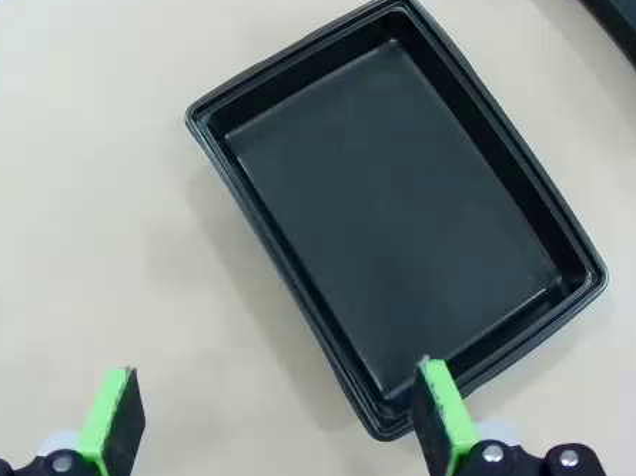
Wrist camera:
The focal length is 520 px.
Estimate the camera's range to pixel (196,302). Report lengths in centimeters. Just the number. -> 26.5
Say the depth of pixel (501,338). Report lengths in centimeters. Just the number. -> 23.8
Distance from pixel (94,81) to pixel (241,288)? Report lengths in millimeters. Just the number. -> 158
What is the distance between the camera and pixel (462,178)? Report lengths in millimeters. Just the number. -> 266
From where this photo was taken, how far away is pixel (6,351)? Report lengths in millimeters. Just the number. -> 264
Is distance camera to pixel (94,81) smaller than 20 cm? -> No
